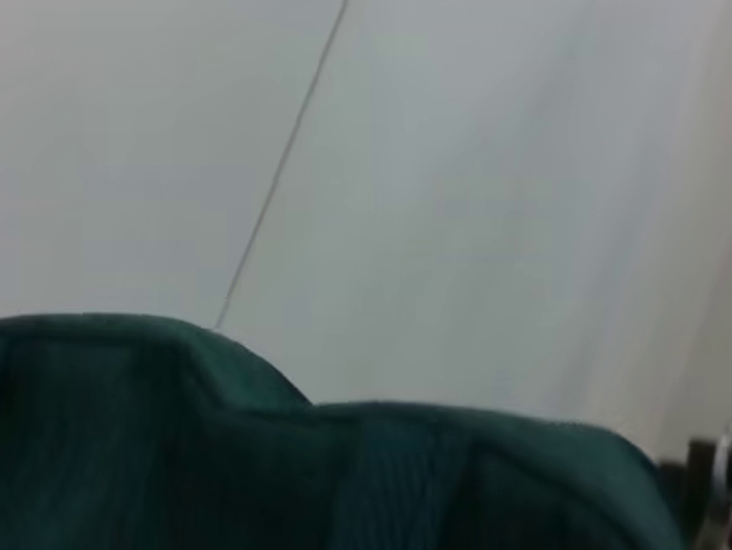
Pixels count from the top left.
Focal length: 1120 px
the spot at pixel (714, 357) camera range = 1.457 m
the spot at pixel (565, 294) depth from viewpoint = 1.092 m
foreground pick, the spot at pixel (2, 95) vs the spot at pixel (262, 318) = the spot at pixel (2, 95)
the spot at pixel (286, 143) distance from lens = 0.680 m
